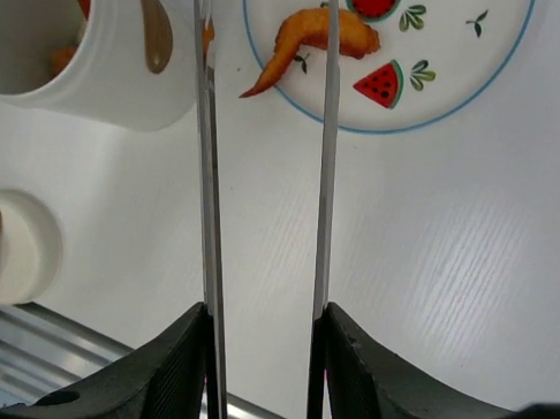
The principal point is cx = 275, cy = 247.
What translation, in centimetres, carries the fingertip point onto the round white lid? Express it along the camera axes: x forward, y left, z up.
(25.5, 24.0, 3.1)
